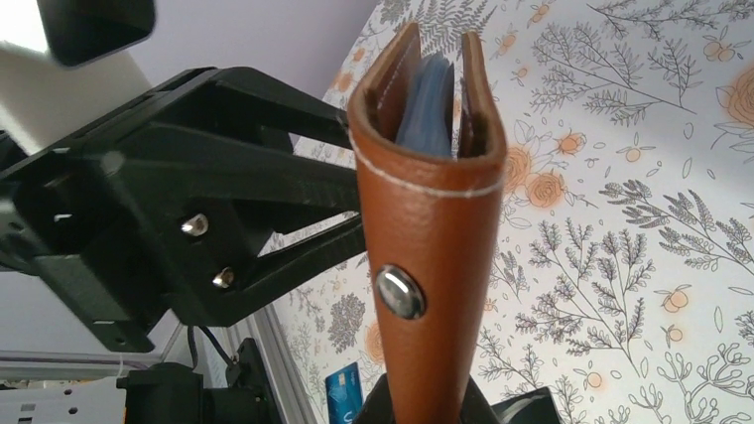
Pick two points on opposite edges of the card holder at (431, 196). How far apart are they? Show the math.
Real span: about 1.4 cm
Edge pixels: (368, 251), (496, 232)
Span in the image = sqrt((496 - 368)^2 + (251 - 232)^2) = 129 px
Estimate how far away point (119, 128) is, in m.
0.122
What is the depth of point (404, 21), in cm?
50.8
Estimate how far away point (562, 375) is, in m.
0.279
